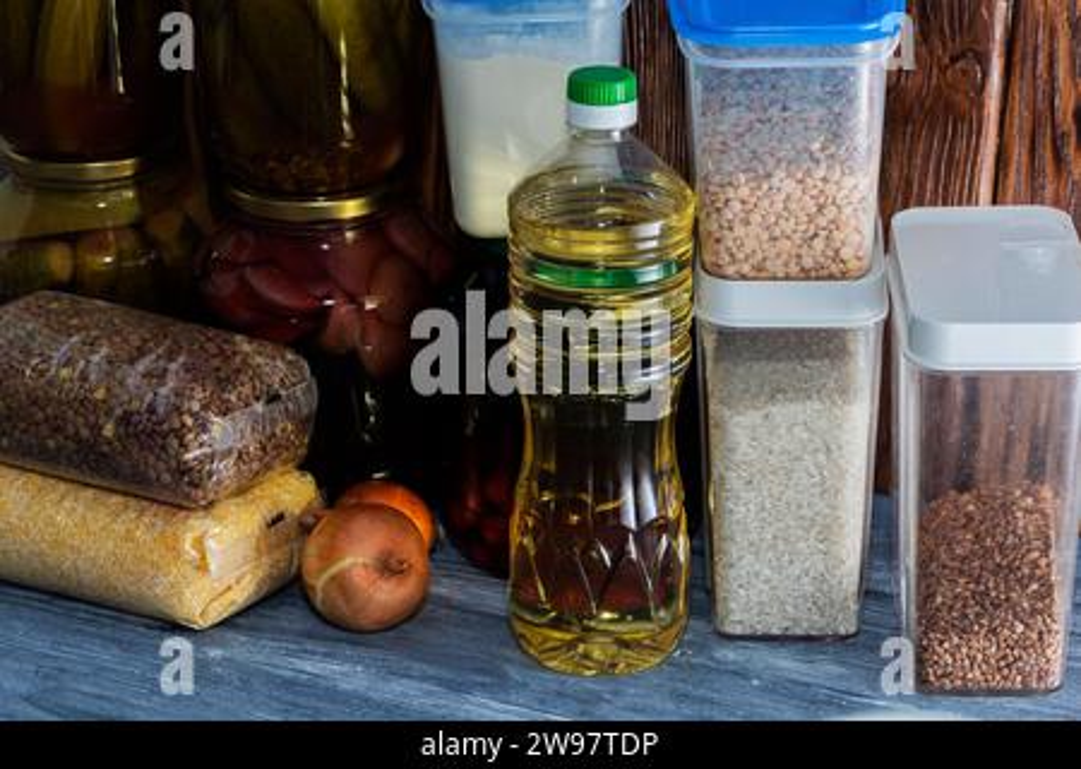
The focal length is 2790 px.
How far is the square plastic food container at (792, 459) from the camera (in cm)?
125.9
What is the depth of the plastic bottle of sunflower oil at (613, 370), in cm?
126.9
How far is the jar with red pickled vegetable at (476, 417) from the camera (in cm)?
135.1
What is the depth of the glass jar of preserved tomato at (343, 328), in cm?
135.8
